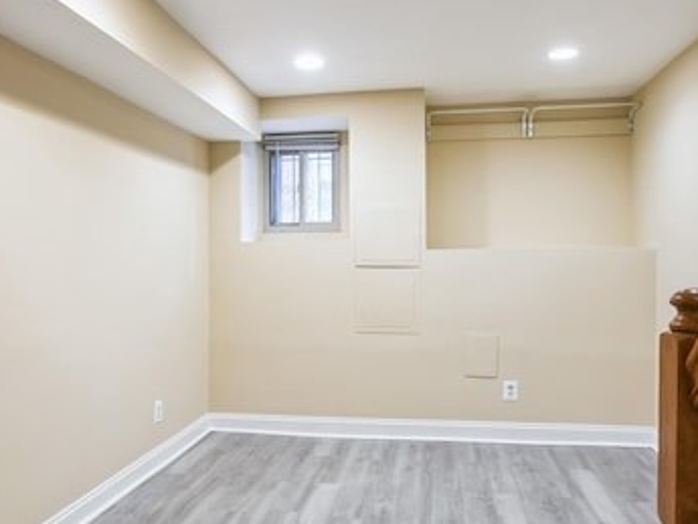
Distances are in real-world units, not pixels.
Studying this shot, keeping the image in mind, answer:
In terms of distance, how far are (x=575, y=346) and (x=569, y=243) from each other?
0.89 metres

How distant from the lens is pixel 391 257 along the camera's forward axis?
14.4 feet

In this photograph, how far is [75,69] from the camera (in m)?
2.80

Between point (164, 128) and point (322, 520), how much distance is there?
252 centimetres

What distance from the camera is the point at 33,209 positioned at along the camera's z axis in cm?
253

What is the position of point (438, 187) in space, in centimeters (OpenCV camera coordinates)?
(70, -59, 491)

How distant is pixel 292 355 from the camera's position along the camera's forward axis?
4.48 metres

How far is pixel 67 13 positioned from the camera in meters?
2.19

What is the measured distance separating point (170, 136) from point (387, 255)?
170 cm

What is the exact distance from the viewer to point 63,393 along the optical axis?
2.69m

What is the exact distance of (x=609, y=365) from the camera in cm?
427

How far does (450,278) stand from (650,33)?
189 cm

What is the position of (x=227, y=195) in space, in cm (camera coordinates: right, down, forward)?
(-92, -50, 453)

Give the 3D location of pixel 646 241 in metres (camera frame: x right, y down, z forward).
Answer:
(2.06, -0.13, 4.36)

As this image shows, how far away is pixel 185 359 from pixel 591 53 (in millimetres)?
3189

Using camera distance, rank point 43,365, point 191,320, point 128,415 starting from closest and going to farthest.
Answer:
1. point 43,365
2. point 128,415
3. point 191,320

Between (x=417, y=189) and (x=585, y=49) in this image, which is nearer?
(x=585, y=49)

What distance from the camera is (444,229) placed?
16.1ft

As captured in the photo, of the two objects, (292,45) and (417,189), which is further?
(417,189)

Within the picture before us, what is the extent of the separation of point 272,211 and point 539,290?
6.97 feet

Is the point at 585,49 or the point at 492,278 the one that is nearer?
the point at 585,49

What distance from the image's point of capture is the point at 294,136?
4.82 m

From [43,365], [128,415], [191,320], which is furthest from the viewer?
[191,320]
